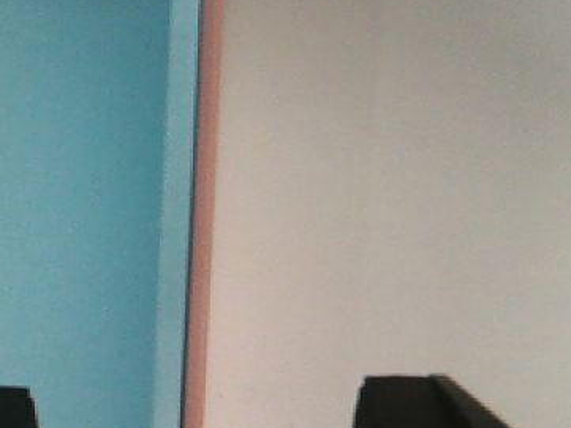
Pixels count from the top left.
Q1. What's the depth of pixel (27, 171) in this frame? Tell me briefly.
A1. Pixel (27, 171) lies at roughly 23.4 centimeters from the camera.

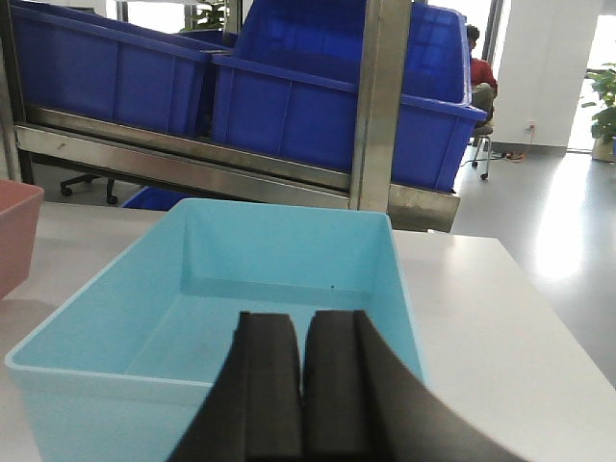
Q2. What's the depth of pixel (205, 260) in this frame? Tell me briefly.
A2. Pixel (205, 260) lies at roughly 56.7 centimeters from the camera.

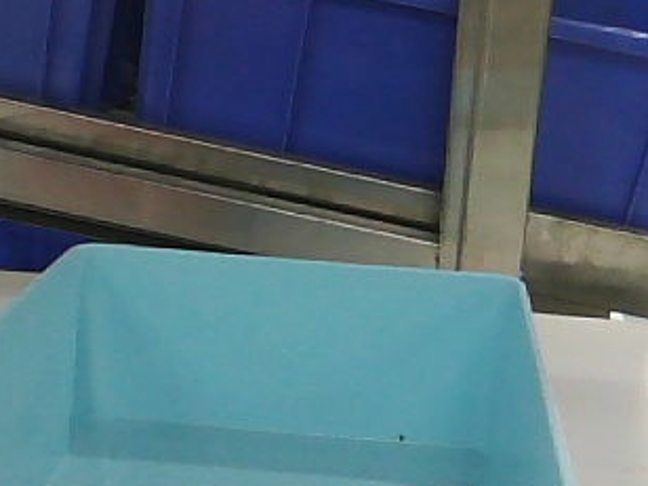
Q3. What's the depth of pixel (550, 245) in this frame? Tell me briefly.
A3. Pixel (550, 245) lies at roughly 77.9 centimeters from the camera.

